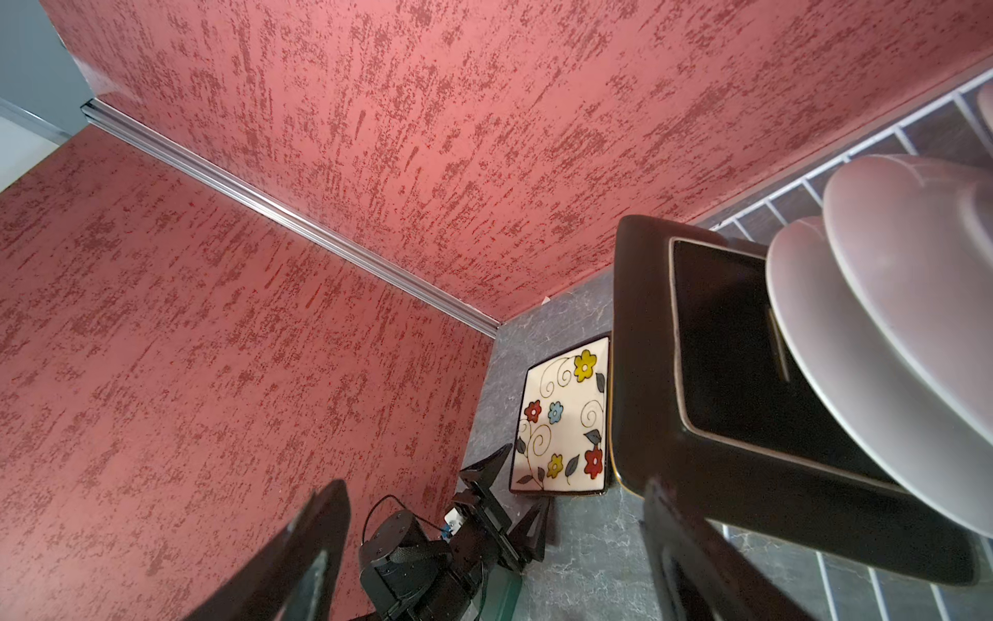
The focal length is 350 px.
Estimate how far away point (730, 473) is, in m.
0.18
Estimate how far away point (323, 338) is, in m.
0.77
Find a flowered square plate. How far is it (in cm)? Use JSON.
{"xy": [560, 443], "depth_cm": 52.8}
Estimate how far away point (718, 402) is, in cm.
19.7
